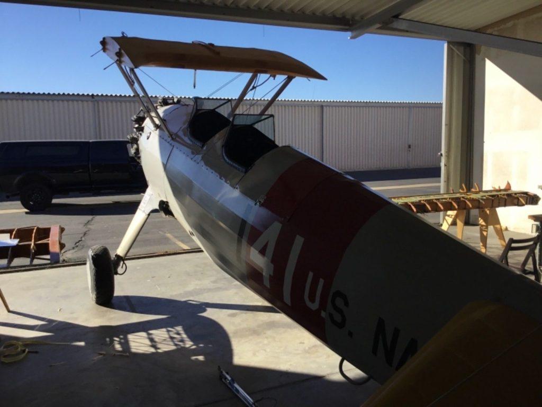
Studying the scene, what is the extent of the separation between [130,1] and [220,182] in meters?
4.94

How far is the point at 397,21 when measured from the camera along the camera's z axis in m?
8.41

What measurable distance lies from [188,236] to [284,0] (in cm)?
547

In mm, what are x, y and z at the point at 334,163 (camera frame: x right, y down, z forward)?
(3917, -2474, 27625)

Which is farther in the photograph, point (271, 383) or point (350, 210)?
point (271, 383)

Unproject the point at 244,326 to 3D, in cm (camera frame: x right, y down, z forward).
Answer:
(-32, 147, 532)

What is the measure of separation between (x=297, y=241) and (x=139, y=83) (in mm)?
2986

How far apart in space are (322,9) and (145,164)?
4.78 metres

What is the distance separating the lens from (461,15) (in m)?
9.52

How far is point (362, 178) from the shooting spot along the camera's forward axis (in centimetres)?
2358

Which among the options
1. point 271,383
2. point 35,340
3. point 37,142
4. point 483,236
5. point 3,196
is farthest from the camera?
point 3,196

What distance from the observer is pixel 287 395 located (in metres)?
3.82

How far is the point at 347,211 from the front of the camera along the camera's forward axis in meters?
2.82

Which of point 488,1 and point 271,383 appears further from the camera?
point 488,1

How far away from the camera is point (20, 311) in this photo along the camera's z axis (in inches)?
229

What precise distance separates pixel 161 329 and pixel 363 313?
136 inches

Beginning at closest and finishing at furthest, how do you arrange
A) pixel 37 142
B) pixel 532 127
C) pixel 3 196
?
1. pixel 532 127
2. pixel 37 142
3. pixel 3 196

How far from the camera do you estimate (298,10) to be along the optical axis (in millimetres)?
8430

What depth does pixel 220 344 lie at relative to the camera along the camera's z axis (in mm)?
4855

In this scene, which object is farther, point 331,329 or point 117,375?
point 117,375

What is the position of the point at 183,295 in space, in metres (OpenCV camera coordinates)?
(-1.25, 1.33, 6.41)

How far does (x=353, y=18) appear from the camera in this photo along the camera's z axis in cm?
898

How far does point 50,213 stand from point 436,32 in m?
12.2
